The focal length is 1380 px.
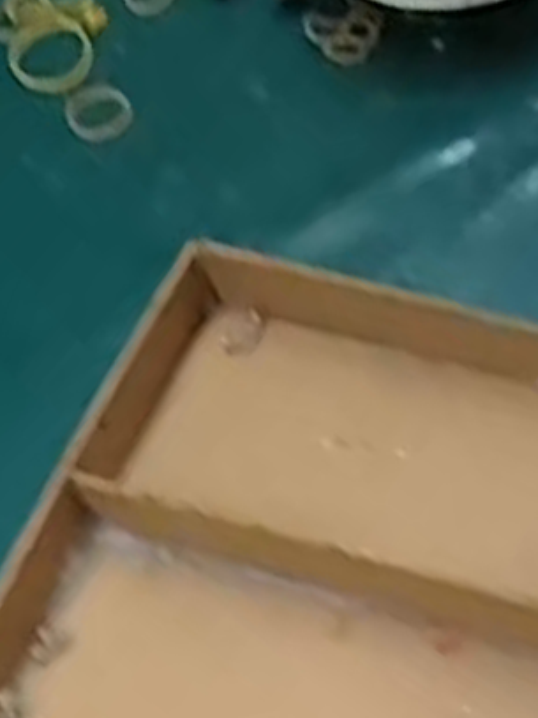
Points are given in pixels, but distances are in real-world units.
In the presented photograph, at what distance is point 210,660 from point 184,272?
0.145 meters

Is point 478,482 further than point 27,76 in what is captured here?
No

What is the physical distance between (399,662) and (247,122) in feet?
0.864

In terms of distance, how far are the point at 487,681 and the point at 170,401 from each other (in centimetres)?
16.3

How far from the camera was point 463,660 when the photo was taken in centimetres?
44.7

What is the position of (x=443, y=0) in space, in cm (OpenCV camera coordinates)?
(7.6, -15.7, 60.1)

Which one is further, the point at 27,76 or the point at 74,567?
the point at 27,76

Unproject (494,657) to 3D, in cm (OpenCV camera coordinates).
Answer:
(7.3, 9.6, 44.6)

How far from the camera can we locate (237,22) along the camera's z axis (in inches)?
25.26

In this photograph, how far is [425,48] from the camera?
0.620 m

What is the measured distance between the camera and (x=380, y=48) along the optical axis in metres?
0.622

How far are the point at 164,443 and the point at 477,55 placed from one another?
0.765ft

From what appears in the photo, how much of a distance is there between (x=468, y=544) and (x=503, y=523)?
1.4 cm

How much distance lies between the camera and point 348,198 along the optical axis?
0.575 metres

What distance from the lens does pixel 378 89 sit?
0.616m

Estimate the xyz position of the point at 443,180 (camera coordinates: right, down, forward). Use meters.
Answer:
(0.073, -0.074, 0.572)

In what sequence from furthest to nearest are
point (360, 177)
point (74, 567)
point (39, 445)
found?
point (360, 177)
point (39, 445)
point (74, 567)

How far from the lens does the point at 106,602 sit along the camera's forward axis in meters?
0.474

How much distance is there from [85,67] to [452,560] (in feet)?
0.988

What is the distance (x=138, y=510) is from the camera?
1.532ft

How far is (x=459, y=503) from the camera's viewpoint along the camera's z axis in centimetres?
48.7

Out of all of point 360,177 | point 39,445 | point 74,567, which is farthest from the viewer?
point 360,177
